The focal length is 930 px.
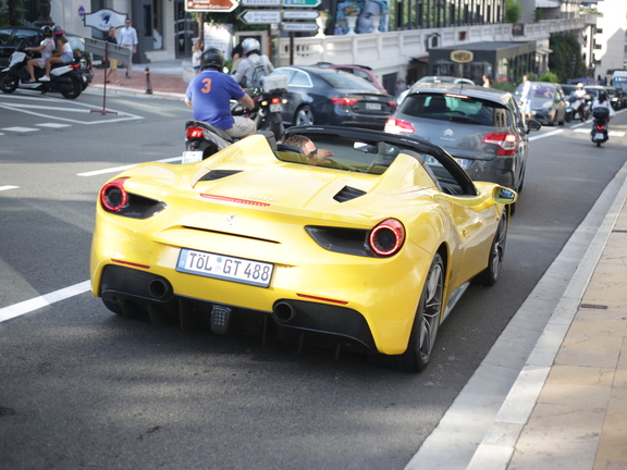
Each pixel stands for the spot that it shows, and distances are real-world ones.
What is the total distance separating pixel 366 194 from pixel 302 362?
1.06 meters

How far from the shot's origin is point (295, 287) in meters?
4.84

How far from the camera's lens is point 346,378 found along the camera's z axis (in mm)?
5288

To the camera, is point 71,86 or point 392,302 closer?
point 392,302

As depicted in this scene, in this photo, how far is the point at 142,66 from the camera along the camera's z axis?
132 ft

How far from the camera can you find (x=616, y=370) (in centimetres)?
558

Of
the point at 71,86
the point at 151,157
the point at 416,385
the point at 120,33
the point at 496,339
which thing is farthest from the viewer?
the point at 120,33

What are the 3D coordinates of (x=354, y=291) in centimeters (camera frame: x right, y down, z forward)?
(21, 29, 483)

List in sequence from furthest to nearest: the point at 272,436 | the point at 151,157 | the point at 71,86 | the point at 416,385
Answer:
1. the point at 71,86
2. the point at 151,157
3. the point at 416,385
4. the point at 272,436

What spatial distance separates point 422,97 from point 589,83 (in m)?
69.5

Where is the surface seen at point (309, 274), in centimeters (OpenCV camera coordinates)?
(-2, 21, 483)

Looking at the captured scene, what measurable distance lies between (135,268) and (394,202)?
1.49m

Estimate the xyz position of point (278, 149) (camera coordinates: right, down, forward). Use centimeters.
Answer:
(-24, -59, 645)

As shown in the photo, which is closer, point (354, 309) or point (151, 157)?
point (354, 309)

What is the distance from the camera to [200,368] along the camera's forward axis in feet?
17.2

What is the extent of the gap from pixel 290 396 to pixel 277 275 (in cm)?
65

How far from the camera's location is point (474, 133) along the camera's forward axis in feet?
39.1

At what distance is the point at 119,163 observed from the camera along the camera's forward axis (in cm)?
1393

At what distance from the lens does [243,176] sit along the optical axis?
5.55 m

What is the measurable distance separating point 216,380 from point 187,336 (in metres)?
0.77

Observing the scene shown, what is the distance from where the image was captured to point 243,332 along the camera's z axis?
16.9ft

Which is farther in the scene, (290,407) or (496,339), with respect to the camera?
(496,339)

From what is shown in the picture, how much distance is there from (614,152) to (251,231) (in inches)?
842
